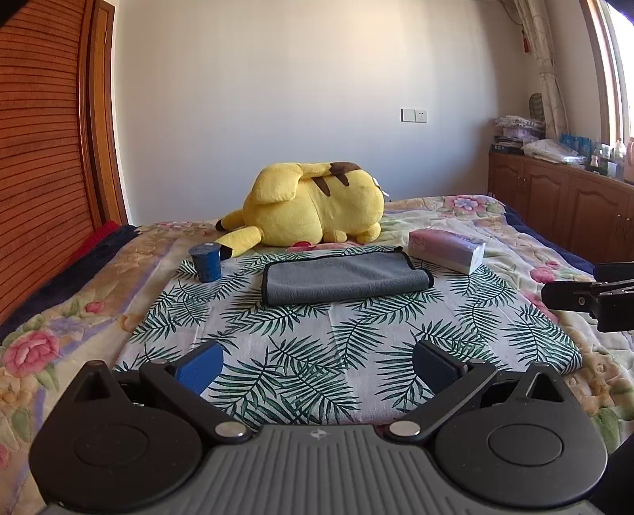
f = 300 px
Answer with the object that is smaller in real life, the yellow plush toy or the tissue pack. Answer: the tissue pack
Taking the small blue cup as the starting point, is the palm-leaf cloth @ column 317, row 357 up or down in the frame? Answer: down
To reach the small blue cup, which is stationary, would the palm-leaf cloth @ column 317, row 357 move closer to the camera or farther from the camera? Answer: farther
With the small blue cup as the goal, is the required motion of the yellow plush toy to the left or to the right in the image? Answer: left
Which direction, right or left, gets the palm-leaf cloth @ column 317, row 357 over to the wooden cabinet @ column 563, row 198? Answer: right
does moving the wooden cabinet @ column 563, row 198 to the tissue pack mean bringing it closer to the camera or farther from the camera? Answer: closer
